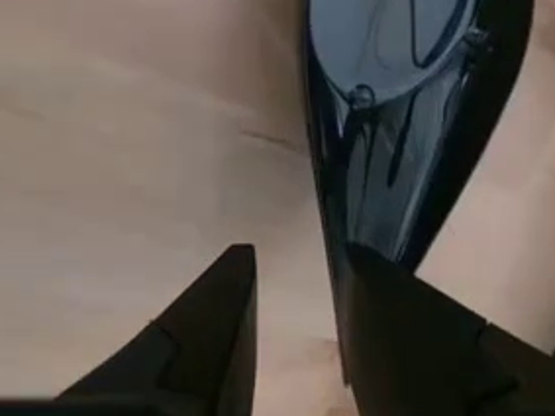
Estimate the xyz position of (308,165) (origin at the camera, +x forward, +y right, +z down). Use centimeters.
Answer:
(13.3, 0.6, -0.9)

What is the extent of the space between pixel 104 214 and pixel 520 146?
10.0cm

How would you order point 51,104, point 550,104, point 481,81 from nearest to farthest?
1. point 51,104
2. point 481,81
3. point 550,104

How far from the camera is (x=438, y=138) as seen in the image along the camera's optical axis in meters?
0.13

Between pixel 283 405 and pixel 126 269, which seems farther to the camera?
pixel 283 405

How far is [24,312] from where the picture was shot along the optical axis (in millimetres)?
119

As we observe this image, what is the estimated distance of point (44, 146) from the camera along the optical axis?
4.26 inches

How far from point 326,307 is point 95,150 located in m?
0.07

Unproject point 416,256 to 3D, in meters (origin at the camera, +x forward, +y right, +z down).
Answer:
(0.133, 0.028, 0.010)

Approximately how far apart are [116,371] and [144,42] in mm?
64

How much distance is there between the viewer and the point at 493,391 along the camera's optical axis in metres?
0.06

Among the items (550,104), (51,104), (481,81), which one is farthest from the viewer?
(550,104)

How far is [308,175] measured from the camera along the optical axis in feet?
0.44

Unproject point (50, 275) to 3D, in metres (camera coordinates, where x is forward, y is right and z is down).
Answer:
(0.118, -0.043, 0.013)

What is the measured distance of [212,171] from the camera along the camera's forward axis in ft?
0.41

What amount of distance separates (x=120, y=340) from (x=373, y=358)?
6.2 cm

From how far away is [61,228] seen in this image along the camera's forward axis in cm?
11.6

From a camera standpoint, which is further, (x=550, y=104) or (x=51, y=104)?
(x=550, y=104)

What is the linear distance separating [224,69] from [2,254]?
5.2cm

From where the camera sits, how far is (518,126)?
15.3 cm

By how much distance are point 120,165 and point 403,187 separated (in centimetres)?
5.5

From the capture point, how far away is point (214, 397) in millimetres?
61
